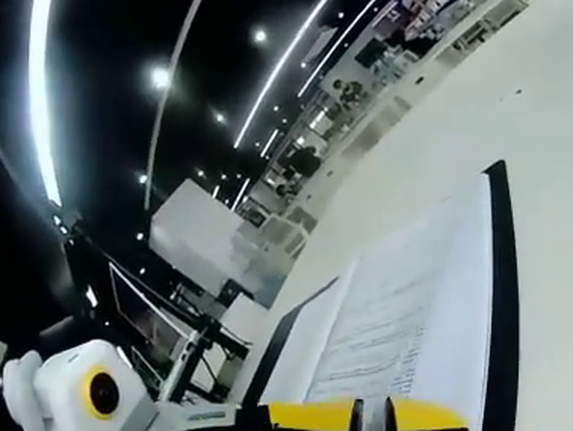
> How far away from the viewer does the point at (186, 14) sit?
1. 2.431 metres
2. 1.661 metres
1.
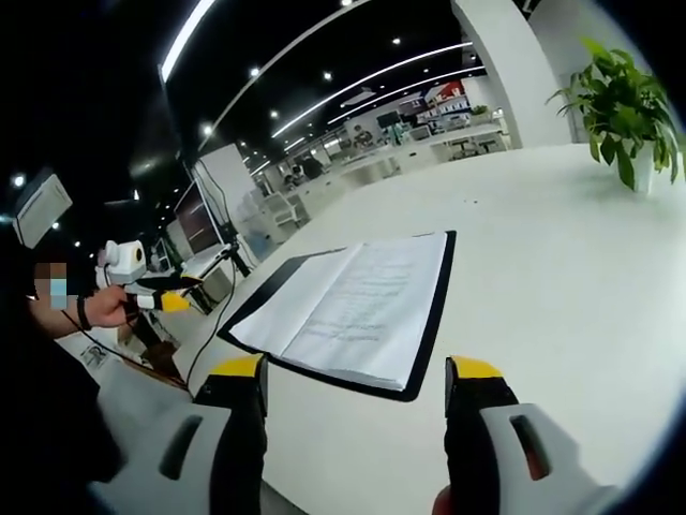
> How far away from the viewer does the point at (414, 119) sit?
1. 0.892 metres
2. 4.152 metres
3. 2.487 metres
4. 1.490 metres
2.
